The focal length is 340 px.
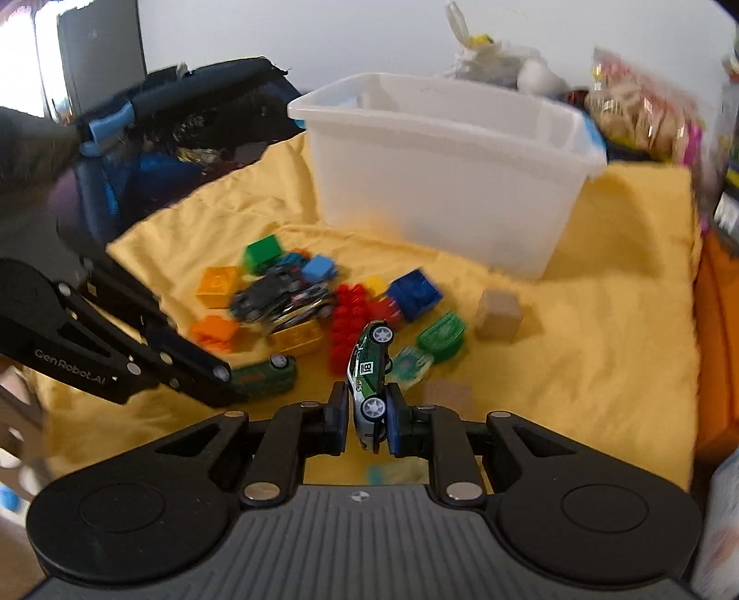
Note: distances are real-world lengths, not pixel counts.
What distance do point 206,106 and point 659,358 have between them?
0.720 m

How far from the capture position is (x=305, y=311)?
9.18 inches

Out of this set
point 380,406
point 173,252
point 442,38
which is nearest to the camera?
point 380,406

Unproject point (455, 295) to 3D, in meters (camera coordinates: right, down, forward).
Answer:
(0.072, -0.013, 0.269)

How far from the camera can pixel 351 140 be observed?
10.04 inches

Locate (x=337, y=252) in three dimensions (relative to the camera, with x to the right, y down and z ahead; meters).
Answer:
(-0.026, -0.053, 0.305)

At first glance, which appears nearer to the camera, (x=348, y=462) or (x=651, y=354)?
(x=348, y=462)

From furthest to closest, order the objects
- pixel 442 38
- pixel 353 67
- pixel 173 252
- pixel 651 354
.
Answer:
1. pixel 353 67
2. pixel 442 38
3. pixel 173 252
4. pixel 651 354

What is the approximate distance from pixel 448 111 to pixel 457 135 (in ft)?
0.554

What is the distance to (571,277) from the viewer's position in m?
0.287

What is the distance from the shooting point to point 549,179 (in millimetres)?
206

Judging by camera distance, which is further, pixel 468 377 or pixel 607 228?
pixel 607 228

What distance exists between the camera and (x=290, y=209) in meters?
0.355

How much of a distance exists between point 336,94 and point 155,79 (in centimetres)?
97.6

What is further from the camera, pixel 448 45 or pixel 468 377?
pixel 448 45

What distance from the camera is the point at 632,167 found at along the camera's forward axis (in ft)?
1.089

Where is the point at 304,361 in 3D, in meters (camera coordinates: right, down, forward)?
(-0.042, 0.034, 0.229)

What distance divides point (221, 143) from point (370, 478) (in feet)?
3.464

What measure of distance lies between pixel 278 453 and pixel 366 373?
54 mm

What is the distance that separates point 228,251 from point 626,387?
14.33 inches

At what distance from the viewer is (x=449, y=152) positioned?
0.744ft

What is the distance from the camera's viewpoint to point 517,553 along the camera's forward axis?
0.134 feet

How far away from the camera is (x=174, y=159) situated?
75.2 cm
